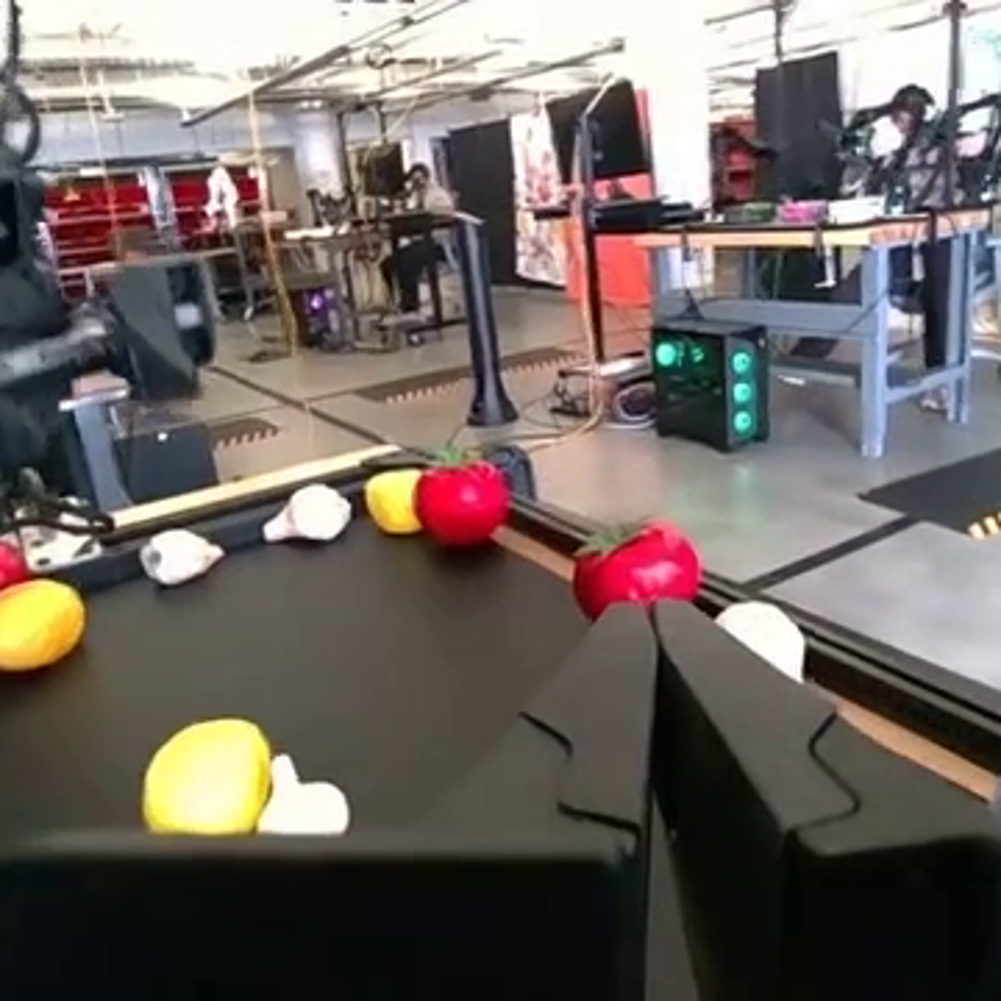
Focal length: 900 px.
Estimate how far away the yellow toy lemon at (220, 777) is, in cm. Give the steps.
Physical size ≈ 5.0 cm
Edge pixels: (145, 777), (271, 777)
Size in pixels = 271 − 145 = 126 px
Distance from the camera = focal length × physical size / size in pixels = 900 × 5.0 / 126 = 35.7 cm
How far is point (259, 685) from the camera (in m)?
0.502
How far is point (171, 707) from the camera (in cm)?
48.8
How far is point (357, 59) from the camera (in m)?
5.160
